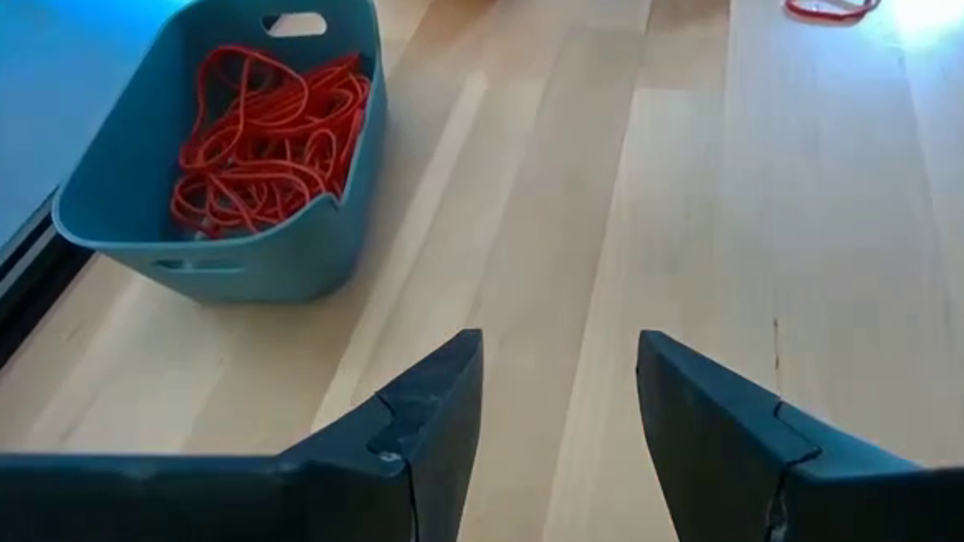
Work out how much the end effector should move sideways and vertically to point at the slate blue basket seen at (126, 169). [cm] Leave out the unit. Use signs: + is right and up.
(-17.5, 1.5)
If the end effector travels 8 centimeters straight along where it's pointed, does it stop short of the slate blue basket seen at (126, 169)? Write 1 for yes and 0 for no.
1
